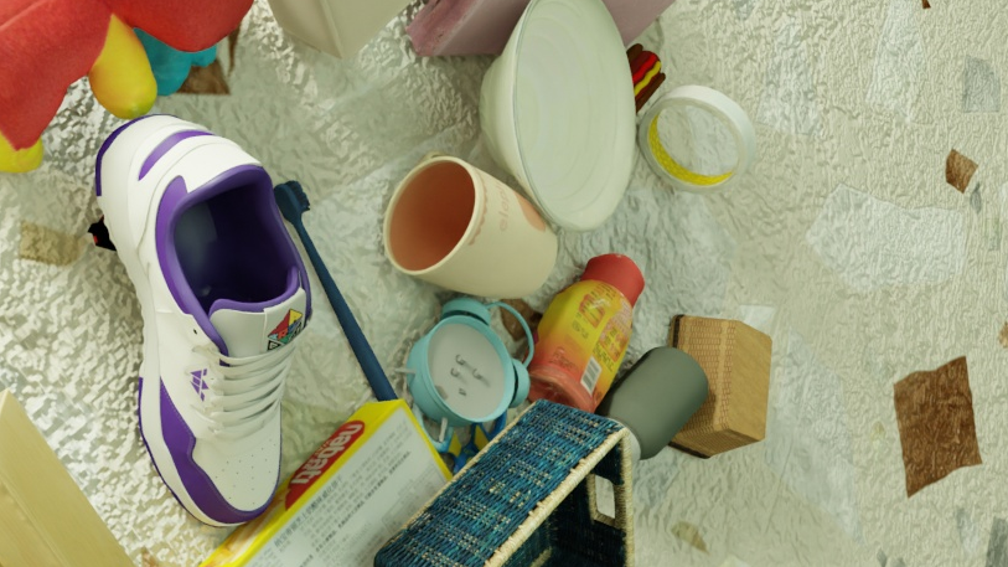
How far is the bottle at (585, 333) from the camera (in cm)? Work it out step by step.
Edges: (607, 253), (566, 405)
Real size across the view ≈ 11.8 cm
Size in the image = sqrt((607 - 566)^2 + (405 - 253)^2) = 157 px
Focal length ≈ 1140 px
Distance = focal length * real size / size in the image = 1140 * 11.8 / 157 = 85.7 cm
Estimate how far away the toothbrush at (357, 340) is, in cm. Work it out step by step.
Edges: (283, 183), (392, 400)
Real size across the view ≈ 15.9 cm
Size in the image = sqrt((392 - 283)^2 + (400 - 183)^2) = 243 px
Distance = focal length * real size / size in the image = 1140 * 15.9 / 243 = 74.6 cm
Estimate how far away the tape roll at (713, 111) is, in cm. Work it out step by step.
Edges: (637, 137), (754, 137)
Real size across the view ≈ 9.5 cm
Size in the image = 754 - 637 = 117 px
Distance = focal length * real size / size in the image = 1140 * 9.5 / 117 = 92.6 cm
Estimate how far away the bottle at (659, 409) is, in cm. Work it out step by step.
Edges: (627, 428), (695, 360)
Real size across the view ≈ 7.4 cm
Size in the image = sqrt((695 - 627)^2 + (428 - 360)^2) = 96 px
Distance = focal length * real size / size in the image = 1140 * 7.4 / 96 = 87.9 cm
